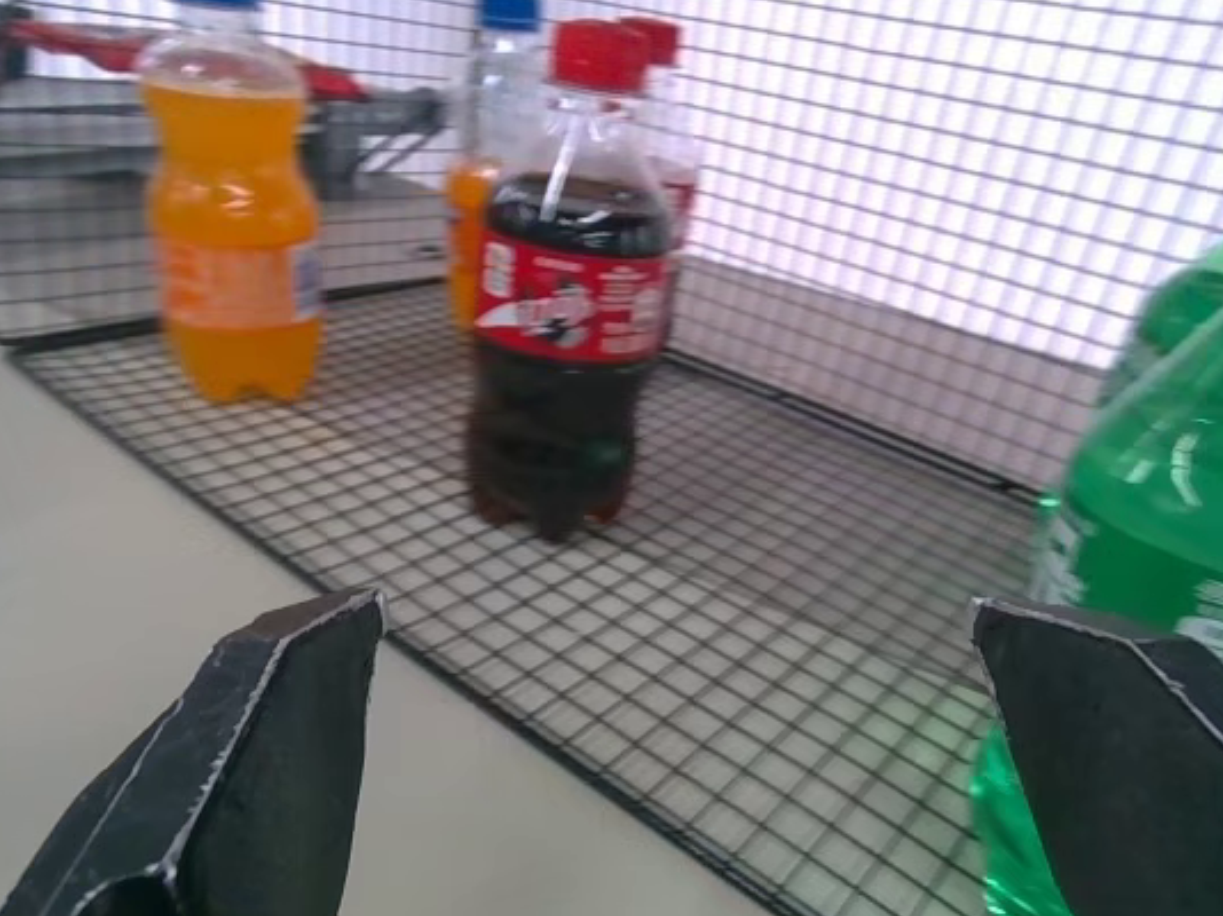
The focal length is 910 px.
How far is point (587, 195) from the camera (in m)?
0.273
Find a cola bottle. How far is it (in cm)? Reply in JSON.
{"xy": [578, 232], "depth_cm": 27.2}
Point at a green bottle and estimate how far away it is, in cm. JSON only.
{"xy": [1203, 518], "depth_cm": 15.3}
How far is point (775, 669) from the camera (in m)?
0.273
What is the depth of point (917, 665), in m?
0.283
